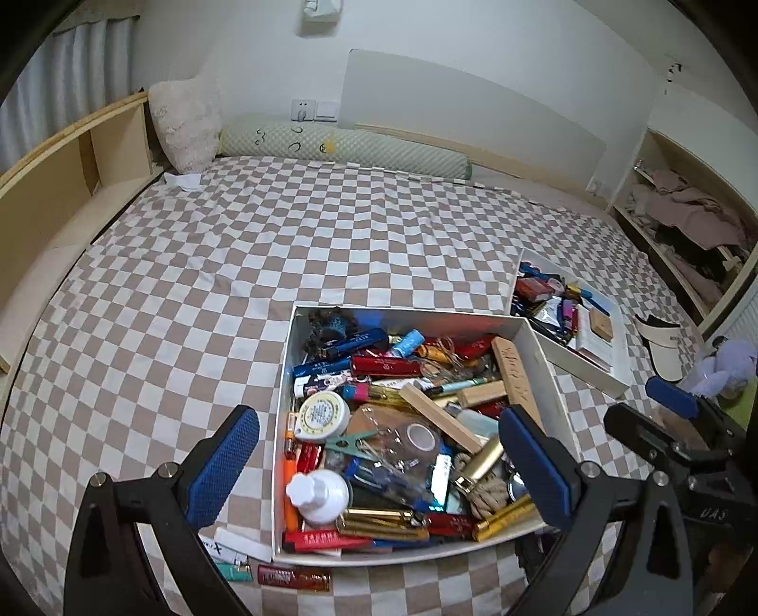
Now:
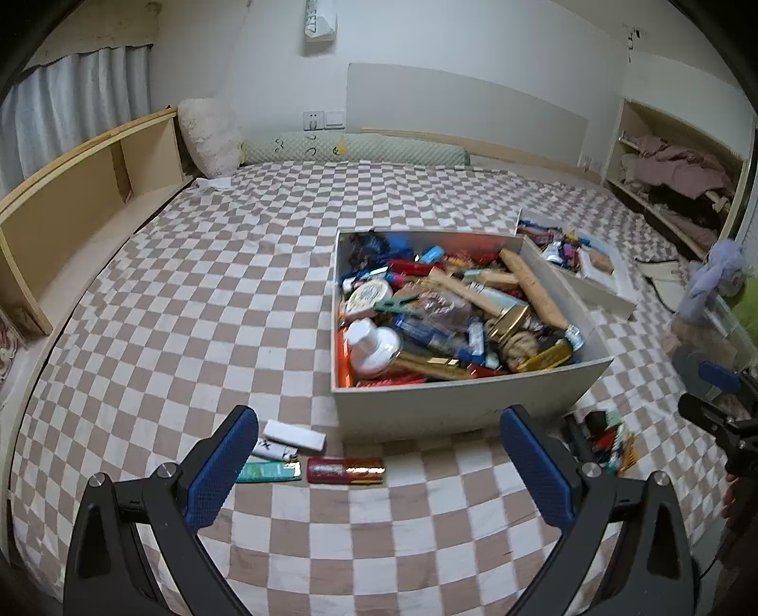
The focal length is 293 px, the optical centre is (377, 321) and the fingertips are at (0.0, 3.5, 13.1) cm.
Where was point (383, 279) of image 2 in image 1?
[341, 394]
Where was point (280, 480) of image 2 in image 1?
[233, 580]
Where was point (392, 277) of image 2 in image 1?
[351, 392]
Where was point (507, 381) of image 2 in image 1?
[463, 552]
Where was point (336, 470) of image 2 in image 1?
[285, 575]
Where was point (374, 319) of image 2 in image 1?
[325, 448]
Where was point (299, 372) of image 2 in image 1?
[247, 468]
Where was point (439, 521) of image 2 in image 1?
out of view
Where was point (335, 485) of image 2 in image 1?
[284, 588]
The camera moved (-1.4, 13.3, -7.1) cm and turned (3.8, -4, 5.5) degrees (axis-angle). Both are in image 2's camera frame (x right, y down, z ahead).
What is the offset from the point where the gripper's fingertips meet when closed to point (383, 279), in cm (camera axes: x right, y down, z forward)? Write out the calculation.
In image 1: (341, 394)
Lens distortion: small
Corrected for the turn = (341, 394) rotated by (-3.8, 4, -5.5) degrees = (369, 417)
Parallax in y = 417 − 279 = 138 px
Pixels from centre = 417 − 321 = 96 px
Depth = (focal length × move down − pixels from centre × move ahead) ÷ parallax = (293 × 13.3 − 96 × (-7.1)) ÷ 138 = (3896.9 − (-681.6)) ÷ 138 = 4578.5 ÷ 138 = 33.2 cm
Right of the camera = (x − centre x) × depth ÷ focal length = (383 − 377) × 33.2 ÷ 293 = 0.7 cm
Down from the camera = (y − centre y) × depth ÷ focal length = (279 − 321) × 33.2 ÷ 293 = -4.8 cm
From the fingertips = (right, down, depth) − fingertips = (0.7, -4.8, 33.2) − (0.0, 3.5, 13.1) = (0.7, -8.3, 20.1) cm
If I closed now, would that point be between the fingertips? no
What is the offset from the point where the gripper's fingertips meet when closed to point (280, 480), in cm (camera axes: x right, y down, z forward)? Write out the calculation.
In image 1: (233, 580)
Lens distortion: too large to triangulate
Estimated depth ≈ 24.3 cm
Right of the camera ≈ -9.4 cm
Down from the camera ≈ 15.5 cm
From the fingertips = (right, down, depth) − fingertips = (-9.4, 15.5, 24.3) − (0.0, 3.5, 13.1) = (-9.4, 12.0, 11.2) cm
If I closed now, would that point be between the fingertips? no
